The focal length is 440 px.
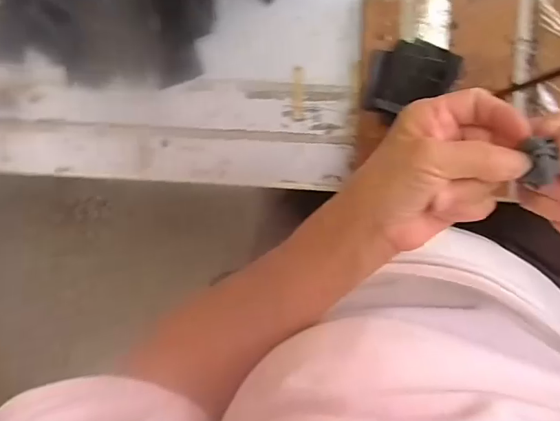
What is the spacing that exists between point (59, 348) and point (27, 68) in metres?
0.98

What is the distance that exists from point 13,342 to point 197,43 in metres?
1.15

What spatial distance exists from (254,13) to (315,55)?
6.8cm

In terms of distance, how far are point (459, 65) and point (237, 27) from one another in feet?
0.66

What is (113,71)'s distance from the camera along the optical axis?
421mm

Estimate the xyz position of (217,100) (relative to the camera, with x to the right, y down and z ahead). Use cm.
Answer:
(-5.7, -10.4, 40.7)

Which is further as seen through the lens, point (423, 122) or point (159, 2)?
point (159, 2)

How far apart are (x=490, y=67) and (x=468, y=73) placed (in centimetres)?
2.0

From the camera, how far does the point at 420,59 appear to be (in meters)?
0.36

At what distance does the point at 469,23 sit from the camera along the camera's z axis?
35.8cm

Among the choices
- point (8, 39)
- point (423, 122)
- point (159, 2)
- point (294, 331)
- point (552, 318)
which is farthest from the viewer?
point (8, 39)

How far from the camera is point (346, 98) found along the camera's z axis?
1.298ft

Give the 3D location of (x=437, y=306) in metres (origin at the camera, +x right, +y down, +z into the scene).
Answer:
(0.106, 0.061, 0.303)

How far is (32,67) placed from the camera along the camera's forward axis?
0.43 meters

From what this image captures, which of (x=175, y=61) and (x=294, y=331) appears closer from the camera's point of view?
(x=294, y=331)

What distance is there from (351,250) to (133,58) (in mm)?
294

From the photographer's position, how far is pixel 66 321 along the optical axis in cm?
123.9

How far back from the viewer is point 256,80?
40.3 cm

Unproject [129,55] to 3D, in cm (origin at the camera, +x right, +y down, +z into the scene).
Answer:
(-14.3, -15.0, 41.5)

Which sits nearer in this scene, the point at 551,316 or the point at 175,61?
the point at 551,316

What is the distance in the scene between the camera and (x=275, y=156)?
16.32 inches

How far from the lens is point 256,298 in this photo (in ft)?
0.95

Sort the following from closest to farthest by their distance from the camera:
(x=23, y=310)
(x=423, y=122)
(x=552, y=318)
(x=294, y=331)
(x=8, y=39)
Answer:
(x=423, y=122)
(x=294, y=331)
(x=552, y=318)
(x=8, y=39)
(x=23, y=310)
